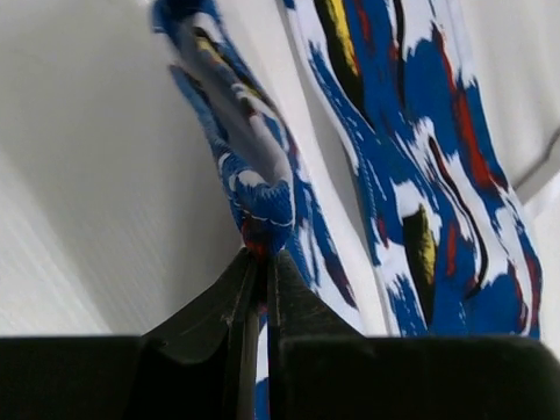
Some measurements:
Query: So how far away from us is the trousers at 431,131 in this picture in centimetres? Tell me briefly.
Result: I'd estimate 36.5 cm.
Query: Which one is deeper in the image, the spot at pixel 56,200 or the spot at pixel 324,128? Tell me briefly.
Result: The spot at pixel 324,128, by depth.
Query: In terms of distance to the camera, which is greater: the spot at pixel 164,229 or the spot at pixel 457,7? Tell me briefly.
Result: Farther: the spot at pixel 457,7
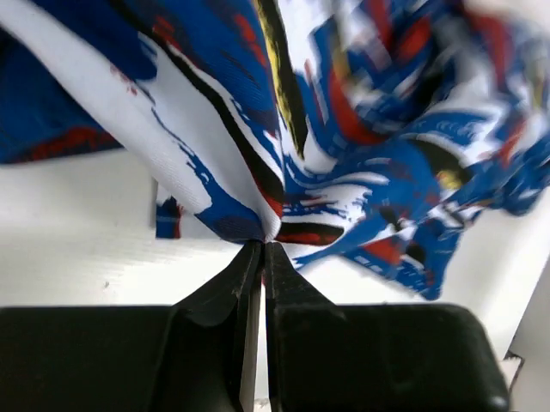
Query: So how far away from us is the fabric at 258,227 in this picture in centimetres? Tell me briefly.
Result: I'd estimate 15.2 cm.
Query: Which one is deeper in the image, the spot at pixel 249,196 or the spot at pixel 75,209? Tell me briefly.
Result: The spot at pixel 75,209, by depth.
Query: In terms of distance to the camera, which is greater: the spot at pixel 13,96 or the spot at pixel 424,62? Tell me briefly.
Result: Farther: the spot at pixel 424,62
